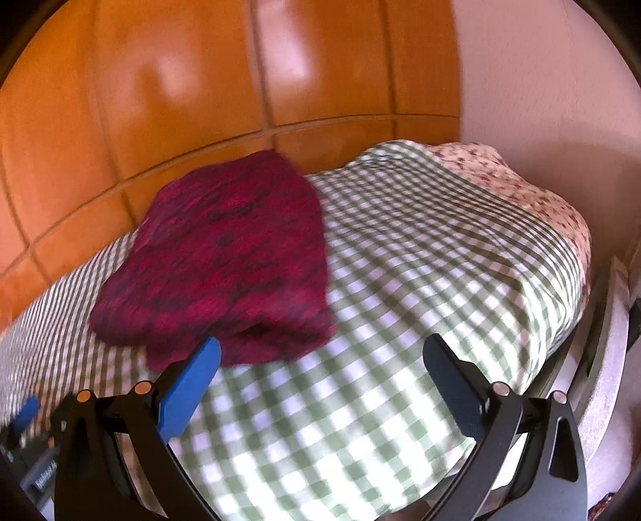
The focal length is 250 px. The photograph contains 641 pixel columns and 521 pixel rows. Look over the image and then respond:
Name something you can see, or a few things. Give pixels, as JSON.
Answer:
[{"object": "floral cloth", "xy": [521, 189]}, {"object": "pale wall", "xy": [541, 79]}]

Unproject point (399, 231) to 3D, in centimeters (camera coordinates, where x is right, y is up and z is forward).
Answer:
(11.7, 6.6, 35.0)

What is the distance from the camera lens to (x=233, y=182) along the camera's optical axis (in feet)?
0.81

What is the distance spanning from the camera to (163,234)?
0.683 ft

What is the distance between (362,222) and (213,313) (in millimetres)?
286

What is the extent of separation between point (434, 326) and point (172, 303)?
0.726ft

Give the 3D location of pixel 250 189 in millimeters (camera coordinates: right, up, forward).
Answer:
(-69, 88, 236)

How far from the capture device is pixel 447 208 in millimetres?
393

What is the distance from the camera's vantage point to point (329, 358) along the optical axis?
0.21 m

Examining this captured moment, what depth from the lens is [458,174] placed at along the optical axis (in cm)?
51.5

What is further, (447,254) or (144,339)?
(447,254)

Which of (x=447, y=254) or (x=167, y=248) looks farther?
(x=447, y=254)

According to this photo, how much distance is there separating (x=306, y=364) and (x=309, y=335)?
48 millimetres

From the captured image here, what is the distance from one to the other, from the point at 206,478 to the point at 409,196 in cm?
50.2

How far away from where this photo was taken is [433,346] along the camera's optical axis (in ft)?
0.32

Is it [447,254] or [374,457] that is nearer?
[374,457]

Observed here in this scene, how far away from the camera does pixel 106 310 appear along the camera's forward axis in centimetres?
14.5

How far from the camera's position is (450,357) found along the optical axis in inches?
3.37
